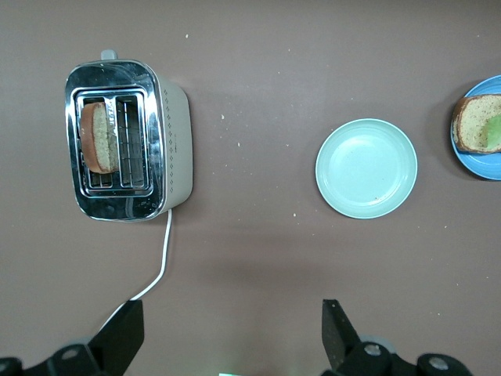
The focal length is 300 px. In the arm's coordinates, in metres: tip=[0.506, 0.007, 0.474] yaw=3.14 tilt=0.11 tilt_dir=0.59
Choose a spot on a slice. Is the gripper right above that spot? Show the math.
Slice: at (98, 137)
Going straight down, the gripper lands at: (268, 187)
Offset right in the image ≈ -0.232 m
Offset up in the image ≈ 0.103 m
Image right, in the arm's axes = (cos(yaw), sin(yaw)) = (cos(3.14), sin(3.14)) = (-1.000, 0.002)
Image up, in the arm's axes = (-sin(yaw), cos(yaw)) = (-0.002, -1.000)
Move = offset right × image right + offset up × image up = -0.232 × (-1.000, 0.002) + 0.103 × (-0.002, -1.000) = (0.232, -0.103) m
Goal = tip + move = (0.506, 0.007) + (0.232, -0.103) = (0.738, -0.096) m
Length of the move = √(0.232² + (-0.103)²) = 0.254 m
Lined up (within 0.02 m)? 0.254 ≥ 0.02, so no
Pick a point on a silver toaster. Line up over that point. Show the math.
Silver toaster: at (146, 106)
Going straight down, the gripper lands at: (268, 187)
Offset right in the image ≈ -0.173 m
Offset up in the image ≈ 0.149 m
Image right, in the arm's axes = (cos(yaw), sin(yaw)) = (cos(3.14), sin(3.14)) = (-1.000, 0.002)
Image up, in the arm's axes = (-sin(yaw), cos(yaw)) = (-0.002, -1.000)
Move = offset right × image right + offset up × image up = -0.173 × (-1.000, 0.002) + 0.149 × (-0.002, -1.000) = (0.173, -0.149) m
Goal = tip + move = (0.506, 0.007) + (0.173, -0.149) = (0.679, -0.142) m
Length of the move = √(0.173² + (-0.149)²) = 0.228 m
Lined up before the move (within 0.02 m)? 0.228 ≥ 0.02, so no
